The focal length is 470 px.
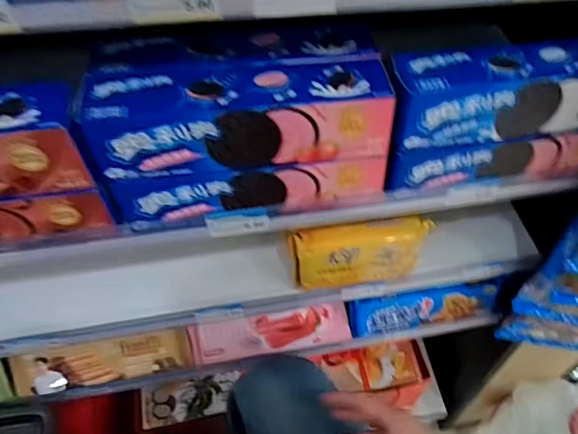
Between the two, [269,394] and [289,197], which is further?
[269,394]

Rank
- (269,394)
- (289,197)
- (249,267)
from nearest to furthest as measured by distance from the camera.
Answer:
1. (289,197)
2. (269,394)
3. (249,267)

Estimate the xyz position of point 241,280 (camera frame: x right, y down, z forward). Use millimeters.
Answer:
(-57, 83, 605)

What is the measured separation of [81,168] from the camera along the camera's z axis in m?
0.352

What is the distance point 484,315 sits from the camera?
65.8cm

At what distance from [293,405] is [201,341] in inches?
6.97

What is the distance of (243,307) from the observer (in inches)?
20.79

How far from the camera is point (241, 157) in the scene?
0.361 metres

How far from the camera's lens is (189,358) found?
2.067ft

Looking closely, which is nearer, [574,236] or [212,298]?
[574,236]

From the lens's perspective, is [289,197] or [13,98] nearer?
[13,98]

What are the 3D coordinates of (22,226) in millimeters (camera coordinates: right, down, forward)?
(-196, 10, 382)

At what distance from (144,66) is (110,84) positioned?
0.029 metres

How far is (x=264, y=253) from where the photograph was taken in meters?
0.594

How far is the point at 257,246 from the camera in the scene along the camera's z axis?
1.946 feet

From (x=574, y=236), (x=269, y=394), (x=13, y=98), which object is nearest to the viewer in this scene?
(x=13, y=98)

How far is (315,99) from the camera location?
0.337 meters

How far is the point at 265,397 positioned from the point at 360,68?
0.363 metres

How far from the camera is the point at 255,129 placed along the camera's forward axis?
1.130 feet

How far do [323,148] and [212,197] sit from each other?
0.096m

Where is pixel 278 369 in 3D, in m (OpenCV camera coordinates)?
(-0.012, 0.188, 0.568)

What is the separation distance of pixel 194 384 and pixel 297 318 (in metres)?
0.243

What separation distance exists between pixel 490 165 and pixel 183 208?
0.262 m
